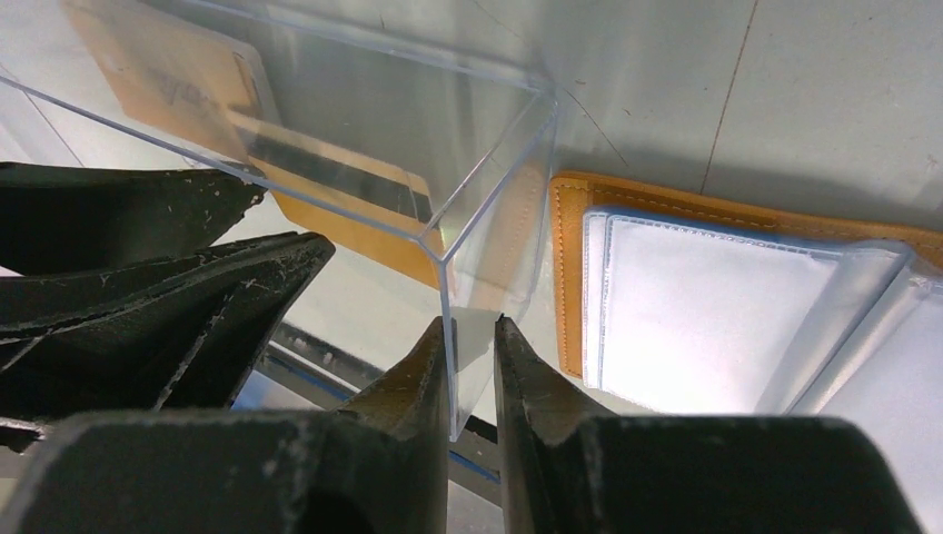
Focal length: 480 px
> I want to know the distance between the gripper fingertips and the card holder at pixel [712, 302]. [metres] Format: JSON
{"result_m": 0.069}
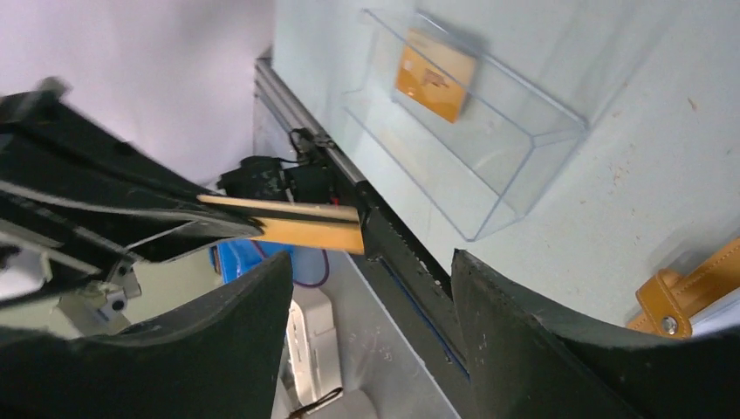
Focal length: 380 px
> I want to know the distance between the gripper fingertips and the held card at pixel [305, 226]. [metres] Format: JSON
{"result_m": 0.070}
